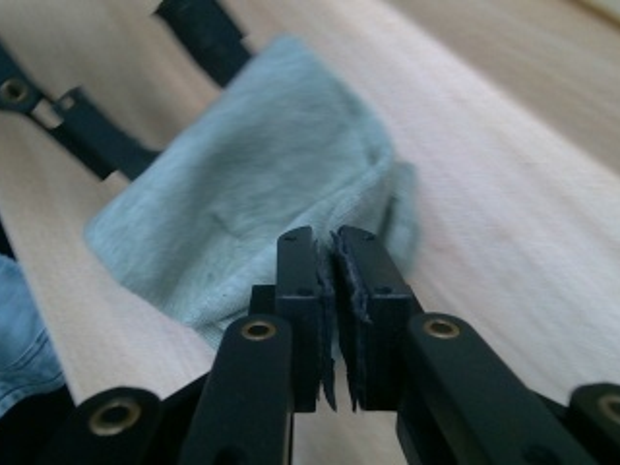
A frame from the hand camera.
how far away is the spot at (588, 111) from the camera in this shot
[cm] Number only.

14.0

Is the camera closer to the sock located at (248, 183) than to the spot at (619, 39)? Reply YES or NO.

YES

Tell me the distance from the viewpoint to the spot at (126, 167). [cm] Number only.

10.7

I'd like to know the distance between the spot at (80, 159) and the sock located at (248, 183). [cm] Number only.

4.9

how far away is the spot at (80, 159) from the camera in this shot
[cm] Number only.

11.2

